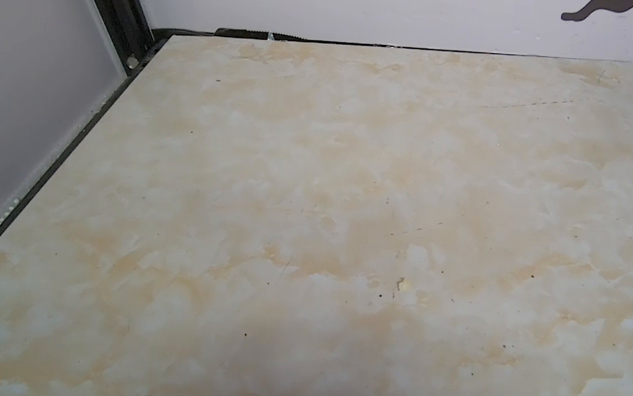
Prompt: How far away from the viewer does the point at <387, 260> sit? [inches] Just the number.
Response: 8.3

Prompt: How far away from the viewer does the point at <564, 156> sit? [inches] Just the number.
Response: 10.4

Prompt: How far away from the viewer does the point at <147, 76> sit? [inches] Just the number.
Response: 14.0

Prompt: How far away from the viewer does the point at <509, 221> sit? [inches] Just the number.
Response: 8.9

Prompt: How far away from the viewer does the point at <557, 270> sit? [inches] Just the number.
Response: 7.9

